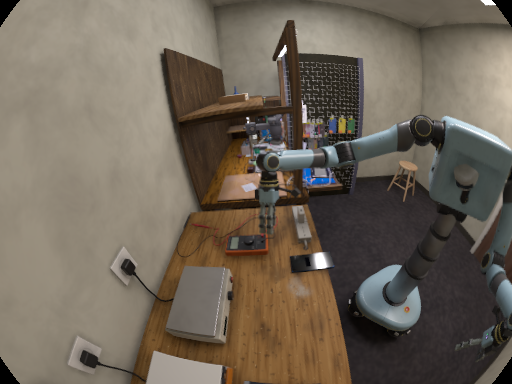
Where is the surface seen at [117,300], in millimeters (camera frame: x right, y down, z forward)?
(-375, 294, 334)

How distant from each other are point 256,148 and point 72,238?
1538 millimetres

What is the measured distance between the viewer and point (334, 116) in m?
1.70

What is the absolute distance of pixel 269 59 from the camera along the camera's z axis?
1680mm

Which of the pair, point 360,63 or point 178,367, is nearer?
point 178,367

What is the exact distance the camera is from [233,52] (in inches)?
64.50

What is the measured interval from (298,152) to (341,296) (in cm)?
118.6

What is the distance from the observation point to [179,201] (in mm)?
808

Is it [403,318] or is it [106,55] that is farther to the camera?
[403,318]

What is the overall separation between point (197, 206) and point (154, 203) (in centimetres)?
42.2

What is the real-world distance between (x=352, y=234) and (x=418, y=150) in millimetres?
1944

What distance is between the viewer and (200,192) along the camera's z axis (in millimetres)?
1006

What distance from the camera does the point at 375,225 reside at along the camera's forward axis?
1689mm

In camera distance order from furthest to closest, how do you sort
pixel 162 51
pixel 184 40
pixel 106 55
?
1. pixel 184 40
2. pixel 162 51
3. pixel 106 55

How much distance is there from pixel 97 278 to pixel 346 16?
2902 mm

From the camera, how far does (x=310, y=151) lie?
615 millimetres

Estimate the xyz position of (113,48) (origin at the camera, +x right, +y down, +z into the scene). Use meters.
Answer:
(-0.434, -0.437, 0.312)

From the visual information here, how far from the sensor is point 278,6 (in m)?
1.30

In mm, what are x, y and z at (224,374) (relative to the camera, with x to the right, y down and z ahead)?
(-68, 396, 252)

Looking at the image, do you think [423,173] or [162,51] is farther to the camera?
[423,173]

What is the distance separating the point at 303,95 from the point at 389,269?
5.677 feet

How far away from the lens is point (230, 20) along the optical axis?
1.41 m

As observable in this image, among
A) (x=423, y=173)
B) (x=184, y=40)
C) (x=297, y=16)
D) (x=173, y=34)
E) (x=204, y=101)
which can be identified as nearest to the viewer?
(x=173, y=34)
